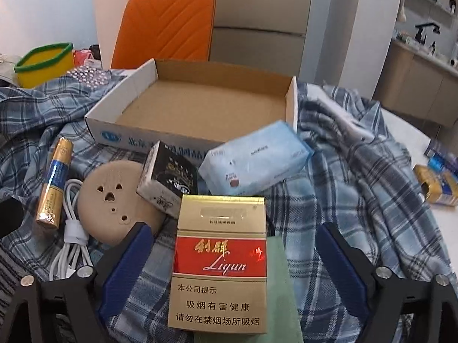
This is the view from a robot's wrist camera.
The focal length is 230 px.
Suppose the picture is shown in a mirror. Does the beige round disc then appear on the right? Answer in JSON.

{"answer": "yes"}

Between the light blue tissue pack located at (x=256, y=163) and the beige round disc, which has the smaller pixel column number, counting from the image's left edge: the beige round disc or the light blue tissue pack located at (x=256, y=163)? Answer in JSON.

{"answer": "the beige round disc"}

Trimming the picture strip by strip from its bottom, does the red-and-gold cigarette pack located at (x=221, y=260) survive longer than the light blue tissue pack located at (x=256, y=163)? Answer in JSON.

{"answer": "no"}

If y coordinates were measured upward from the bottom edge of the photo, which of the beige round disc or the red-and-gold cigarette pack located at (x=221, y=260) would have the smaller y? Answer in JSON.

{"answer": "the red-and-gold cigarette pack"}

If a detector's box slid from the gold-blue battery located at (x=53, y=181) onto the red-and-gold cigarette pack located at (x=221, y=260) by mistake, did it slide right or left? Answer in JSON.

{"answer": "right"}

Slicing the image top to bottom at a point between the red-and-gold cigarette pack located at (x=221, y=260) and the gold-blue battery located at (x=53, y=181), would the gold-blue battery located at (x=53, y=181) be in the right or left half? Answer in JSON.

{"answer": "left"}

